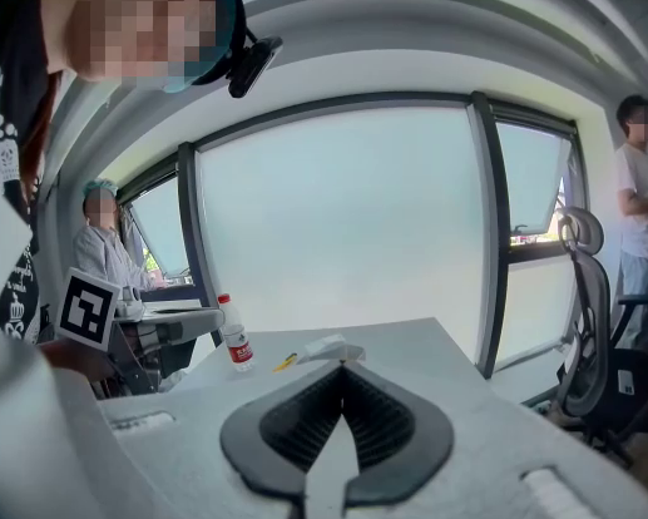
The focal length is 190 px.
Please compute the straight-line distance between the spot at pixel (390, 275) and the spot at pixel (379, 231). Use millimeters. Just the number. 235
Please compute the straight-line distance between the spot at pixel (334, 117) and the spot at pixel (469, 225). Use millimeters. Just the number. 920
Please compute the straight-line distance between the spot at pixel (355, 94) and the spot at pixel (387, 191). Use millimeters. Just the number. 522
Say the depth of the spot at pixel (337, 100). Use millimeters. Just the number. 784
